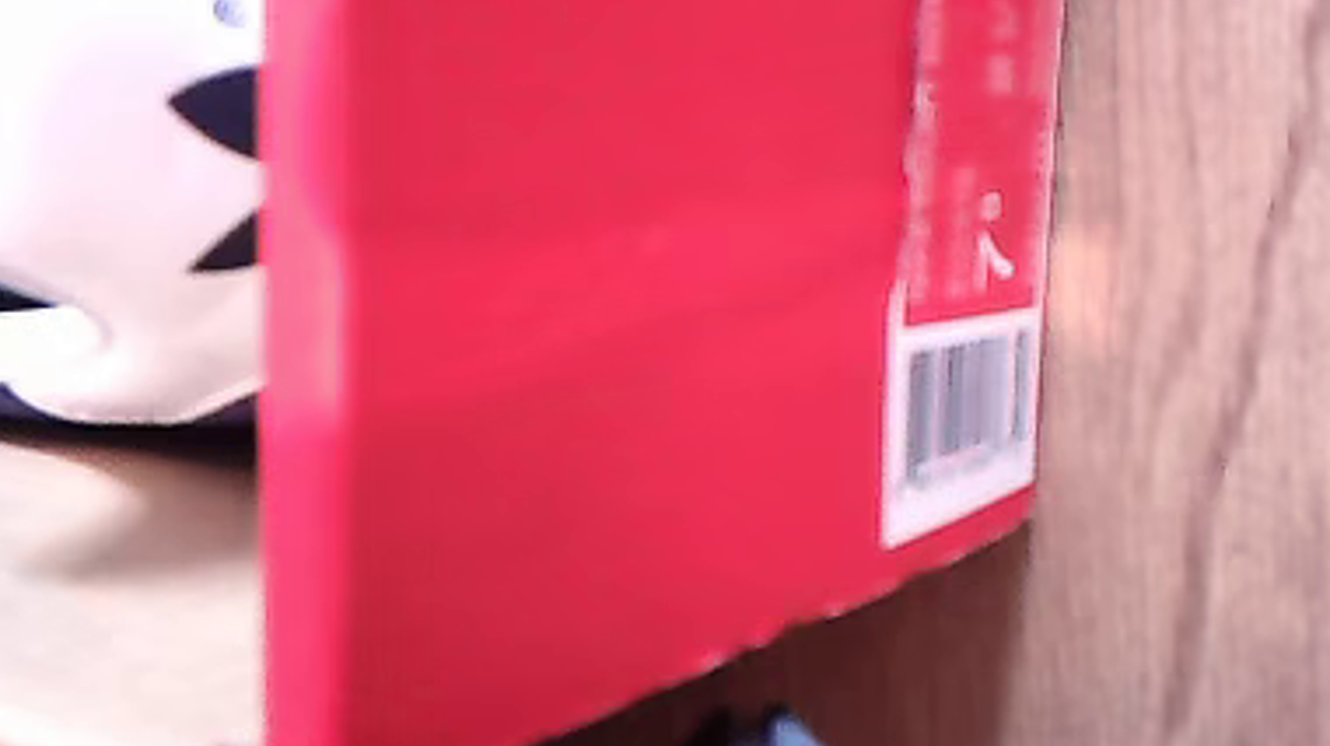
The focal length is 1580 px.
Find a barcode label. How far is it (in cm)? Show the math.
Pixel: (964, 394)
Edge pixels: (958, 515), (964, 322)
Size in the image = sqrt((964 - 958)^2 + (515 - 322)^2) = 193 px
True size: about 1.9 cm
Depth = focal length * true size / size in the image = 1580 * 1.9 / 193 = 15.6 cm
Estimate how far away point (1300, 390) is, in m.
0.17
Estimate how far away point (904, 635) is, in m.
0.19
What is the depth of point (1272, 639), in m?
0.17
